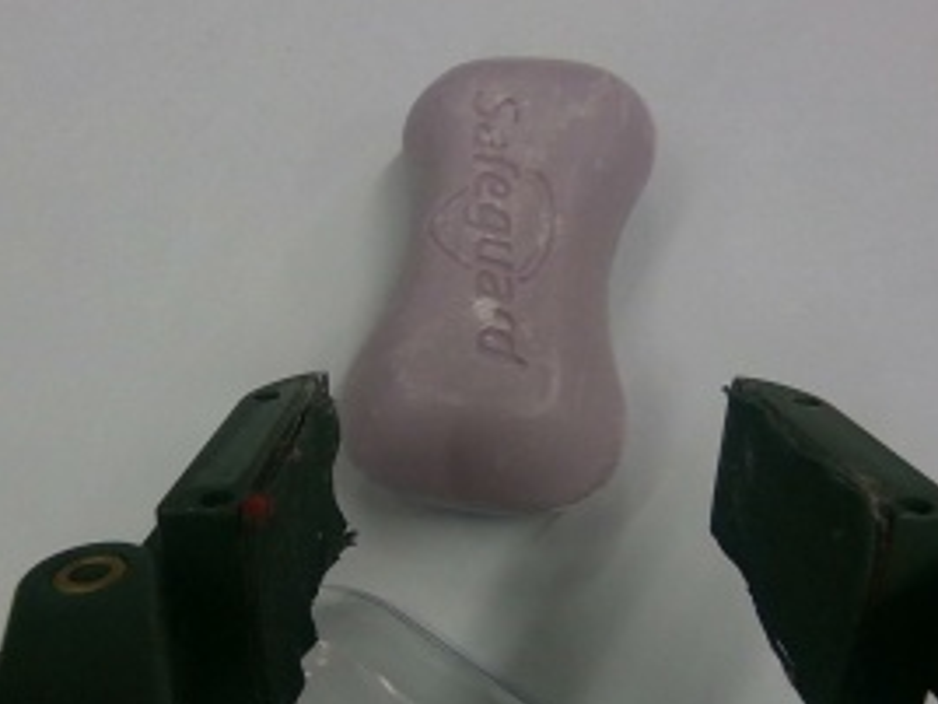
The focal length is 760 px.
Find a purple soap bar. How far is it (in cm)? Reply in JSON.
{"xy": [481, 415], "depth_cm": 12.3}
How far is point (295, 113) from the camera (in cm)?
18.7
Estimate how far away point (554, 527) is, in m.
0.145
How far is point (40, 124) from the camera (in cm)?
19.6
